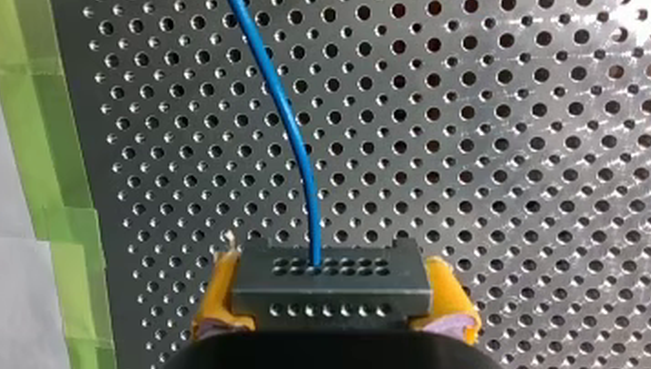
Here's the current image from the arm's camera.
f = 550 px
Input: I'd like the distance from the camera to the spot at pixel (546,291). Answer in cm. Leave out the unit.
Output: 35.9
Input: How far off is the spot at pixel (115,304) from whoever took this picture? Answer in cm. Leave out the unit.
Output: 41.0
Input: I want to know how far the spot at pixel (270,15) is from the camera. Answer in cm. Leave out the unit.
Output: 32.8
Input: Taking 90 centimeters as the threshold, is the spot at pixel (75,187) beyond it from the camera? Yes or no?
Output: No
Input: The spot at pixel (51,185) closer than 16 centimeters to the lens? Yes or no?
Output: No
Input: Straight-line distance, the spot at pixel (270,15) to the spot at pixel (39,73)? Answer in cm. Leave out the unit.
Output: 16.0
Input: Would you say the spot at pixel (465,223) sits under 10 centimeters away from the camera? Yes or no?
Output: No
